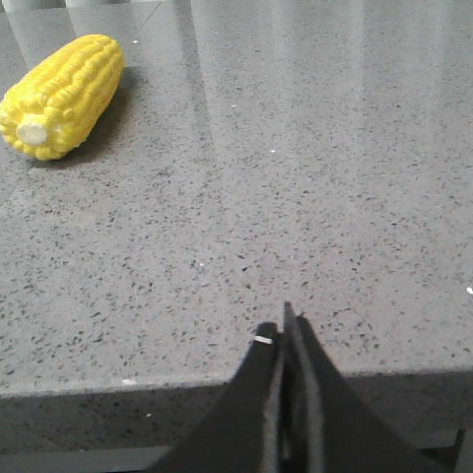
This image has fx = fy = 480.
<question>State the lateral offset of the corn at (48, 112) with respect to the gripper tips. Answer in a sentence.</question>
<answer>Relative to the jaws, the side-to-side position of the corn at (48, 112) is 133 mm to the left.</answer>
<question>What advance is still needed to bring the fingertips level with the corn at (48, 112)? Answer in a sentence.</question>
<answer>Along where the gripper points, the separation between its tips and the corn at (48, 112) is 182 mm.</answer>
